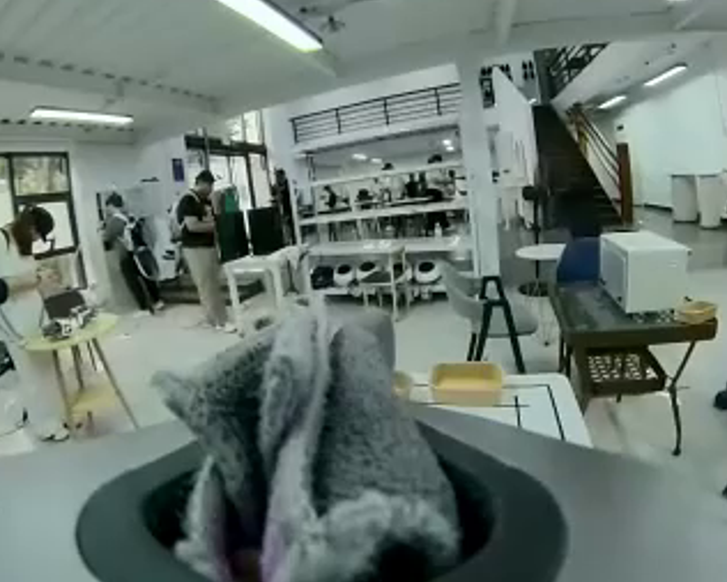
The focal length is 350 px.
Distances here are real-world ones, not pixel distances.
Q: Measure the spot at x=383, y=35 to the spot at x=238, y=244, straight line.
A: About 111.2 in apart.
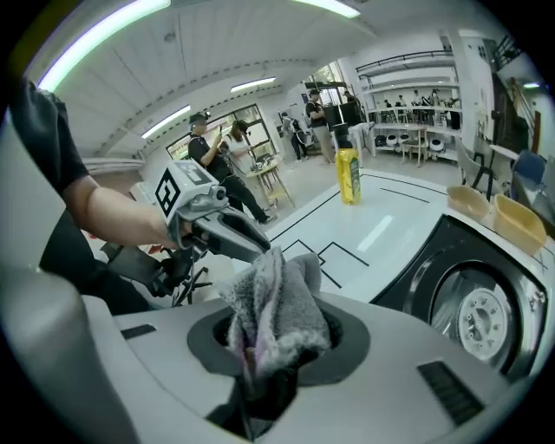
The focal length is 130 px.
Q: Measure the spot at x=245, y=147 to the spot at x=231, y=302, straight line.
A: About 88.2 in apart.
